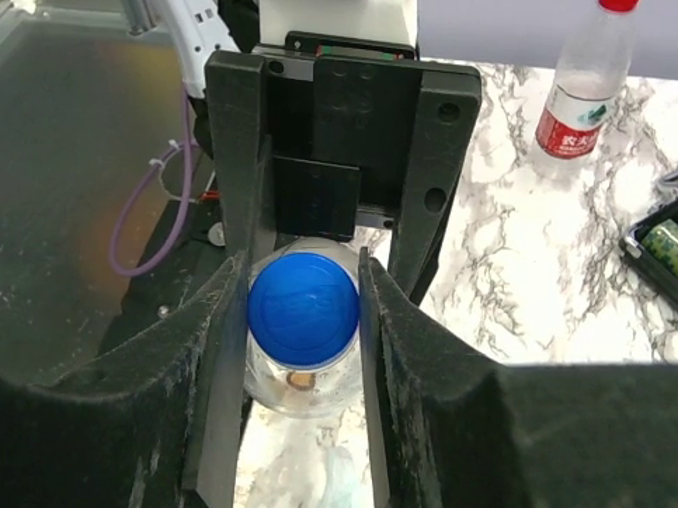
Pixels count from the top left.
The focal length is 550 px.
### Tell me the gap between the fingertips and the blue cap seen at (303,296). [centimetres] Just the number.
1.1

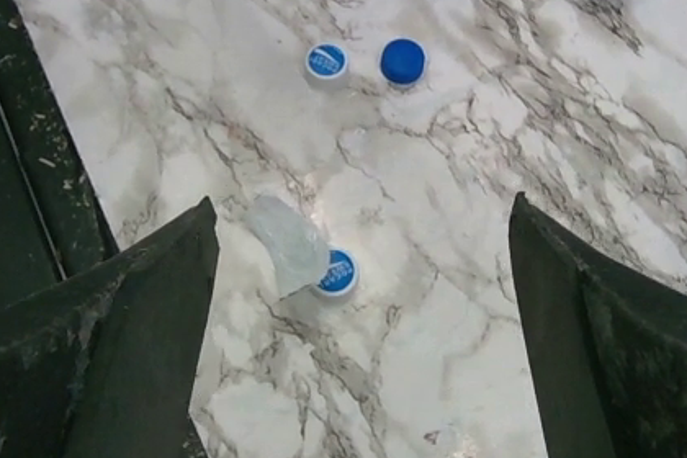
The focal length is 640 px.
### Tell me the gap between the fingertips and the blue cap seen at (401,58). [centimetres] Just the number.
29.8

